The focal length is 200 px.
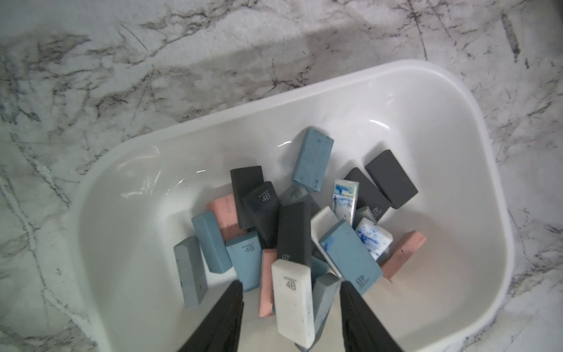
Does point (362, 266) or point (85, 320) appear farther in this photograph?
point (85, 320)

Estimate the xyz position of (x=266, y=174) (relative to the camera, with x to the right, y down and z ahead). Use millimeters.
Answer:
(-17, -4, 163)

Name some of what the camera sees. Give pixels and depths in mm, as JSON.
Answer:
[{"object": "white eraser", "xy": [294, 308], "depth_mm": 115}]

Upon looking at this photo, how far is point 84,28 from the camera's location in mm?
152

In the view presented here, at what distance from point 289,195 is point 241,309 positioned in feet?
0.271

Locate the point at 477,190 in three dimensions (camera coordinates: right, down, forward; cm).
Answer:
(12.9, 0.7, 13.4)

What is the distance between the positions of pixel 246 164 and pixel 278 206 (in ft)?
0.136

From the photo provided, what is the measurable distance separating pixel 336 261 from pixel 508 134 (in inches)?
8.28

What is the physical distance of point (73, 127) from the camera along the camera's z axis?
0.153m

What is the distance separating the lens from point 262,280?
0.143 meters

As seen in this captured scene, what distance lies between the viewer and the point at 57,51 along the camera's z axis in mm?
151

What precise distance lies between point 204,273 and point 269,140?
4.43 inches

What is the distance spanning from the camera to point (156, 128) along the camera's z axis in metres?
0.159

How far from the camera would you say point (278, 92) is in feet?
0.551

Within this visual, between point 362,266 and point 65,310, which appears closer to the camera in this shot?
point 362,266

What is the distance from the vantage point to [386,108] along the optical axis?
152 millimetres

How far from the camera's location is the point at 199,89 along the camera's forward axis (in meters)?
0.162

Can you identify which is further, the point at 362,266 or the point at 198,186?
the point at 198,186
